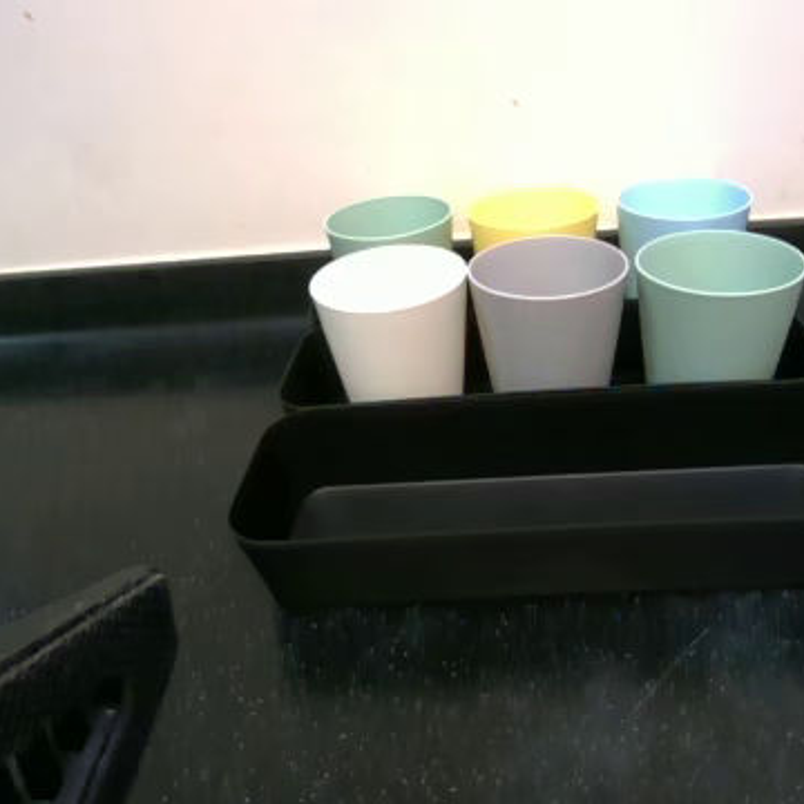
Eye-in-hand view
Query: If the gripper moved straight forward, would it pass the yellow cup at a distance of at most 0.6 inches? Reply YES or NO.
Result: NO
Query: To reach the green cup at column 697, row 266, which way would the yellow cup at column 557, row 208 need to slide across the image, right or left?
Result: right
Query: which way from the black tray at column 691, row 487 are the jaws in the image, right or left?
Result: left
